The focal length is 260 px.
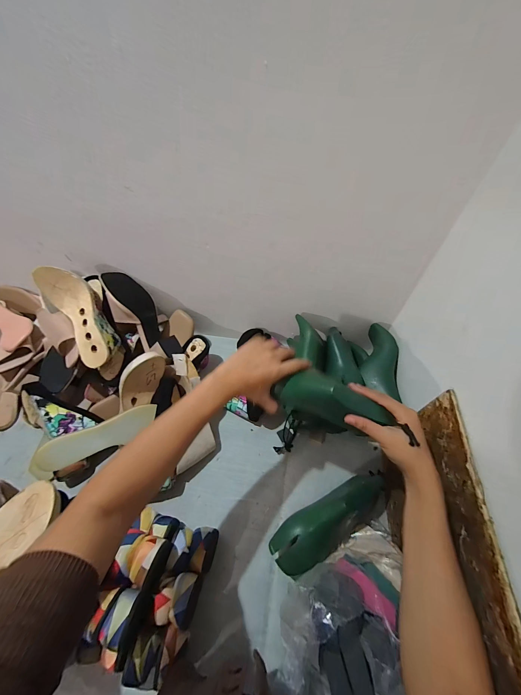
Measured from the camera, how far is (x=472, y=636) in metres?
0.248

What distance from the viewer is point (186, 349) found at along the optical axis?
2.103ft

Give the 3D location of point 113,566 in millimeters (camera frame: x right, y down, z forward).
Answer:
(-222, 330, 393)

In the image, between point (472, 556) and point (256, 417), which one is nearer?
point (472, 556)

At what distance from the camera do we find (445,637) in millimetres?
252

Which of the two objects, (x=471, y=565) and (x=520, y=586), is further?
(x=471, y=565)

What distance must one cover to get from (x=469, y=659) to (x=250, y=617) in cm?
31.4

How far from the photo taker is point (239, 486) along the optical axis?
0.532m

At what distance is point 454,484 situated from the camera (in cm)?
33.4

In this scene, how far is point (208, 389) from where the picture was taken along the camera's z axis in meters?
0.350

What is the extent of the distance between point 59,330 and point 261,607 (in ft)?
2.086

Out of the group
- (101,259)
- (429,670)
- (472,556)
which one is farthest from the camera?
(101,259)

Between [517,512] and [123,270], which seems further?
[123,270]

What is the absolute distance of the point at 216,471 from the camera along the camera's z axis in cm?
54.9

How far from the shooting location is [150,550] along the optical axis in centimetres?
40.2

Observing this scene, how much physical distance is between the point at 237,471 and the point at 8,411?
1.814 feet

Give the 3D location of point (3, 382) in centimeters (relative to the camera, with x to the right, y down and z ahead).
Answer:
(-62.9, 8.5, 63.6)

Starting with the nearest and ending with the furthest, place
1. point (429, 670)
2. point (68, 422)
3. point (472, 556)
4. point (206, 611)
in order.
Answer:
point (429, 670)
point (472, 556)
point (206, 611)
point (68, 422)

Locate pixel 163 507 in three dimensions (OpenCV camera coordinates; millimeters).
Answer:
(-187, 307, 499)

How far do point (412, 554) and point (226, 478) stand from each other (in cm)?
34.7

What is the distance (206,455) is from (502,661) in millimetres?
469

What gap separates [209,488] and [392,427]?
38.5 cm

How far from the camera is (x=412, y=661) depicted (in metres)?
0.259
